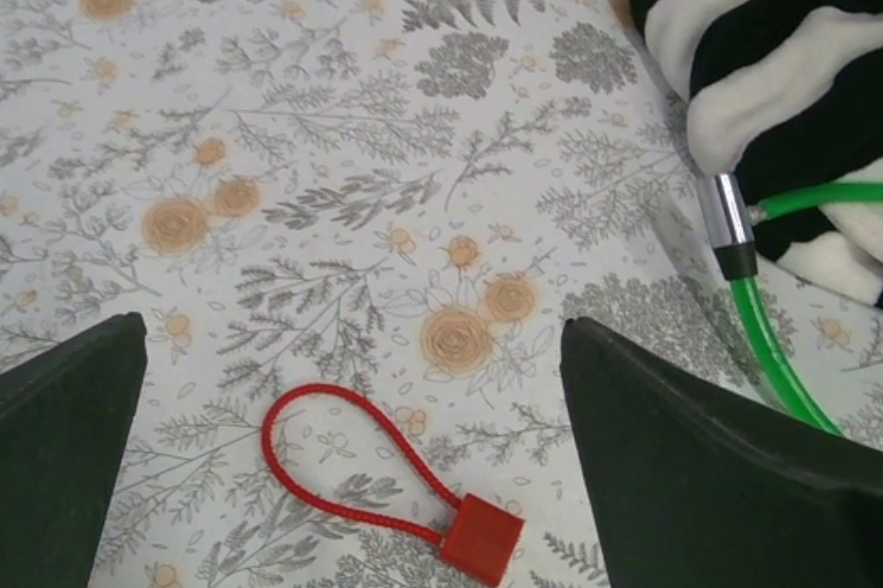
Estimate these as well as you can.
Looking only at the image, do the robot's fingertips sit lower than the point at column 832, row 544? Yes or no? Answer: no
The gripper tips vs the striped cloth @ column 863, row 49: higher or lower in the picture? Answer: lower
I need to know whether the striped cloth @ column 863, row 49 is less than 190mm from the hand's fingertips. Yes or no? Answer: no
